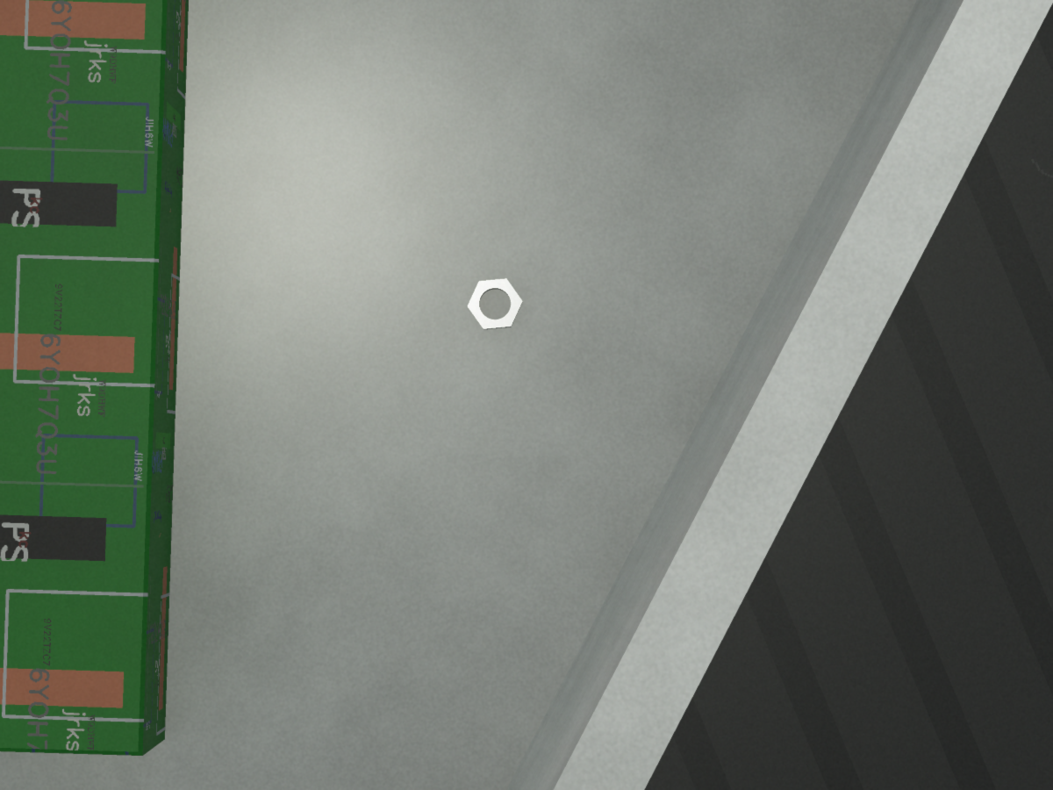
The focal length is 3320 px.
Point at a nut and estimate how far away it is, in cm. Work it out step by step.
Location: (487, 287)
Opposite edges: (468, 306), (521, 301)
Size in pixels = √((521 - 468)² + (306 - 301)²) = 53 px
Actual size ≈ 1.1 cm
Distance from the camera = focal length × actual size / size in pixels = 3320 × 1.1 / 53 = 68.9 cm
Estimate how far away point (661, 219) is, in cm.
67.4
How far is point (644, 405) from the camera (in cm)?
67.4
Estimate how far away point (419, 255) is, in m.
0.674
